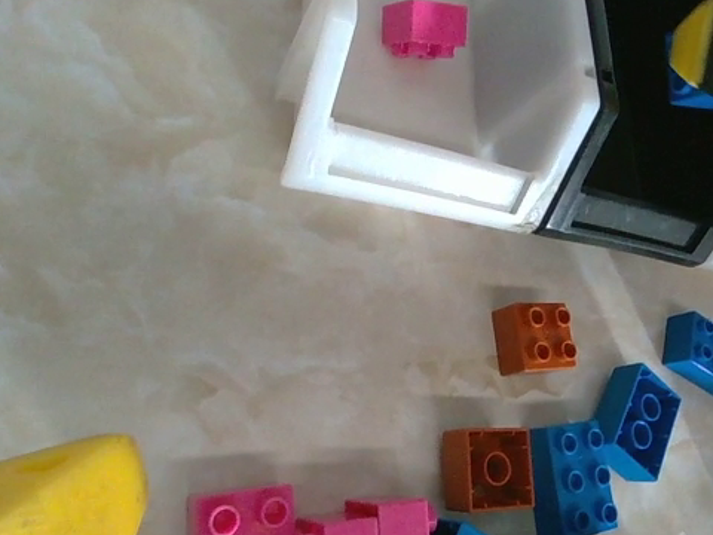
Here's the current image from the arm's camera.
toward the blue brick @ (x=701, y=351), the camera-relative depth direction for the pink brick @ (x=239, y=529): farther
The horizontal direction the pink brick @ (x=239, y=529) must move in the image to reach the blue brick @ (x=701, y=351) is right.
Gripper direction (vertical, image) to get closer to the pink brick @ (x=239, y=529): down.
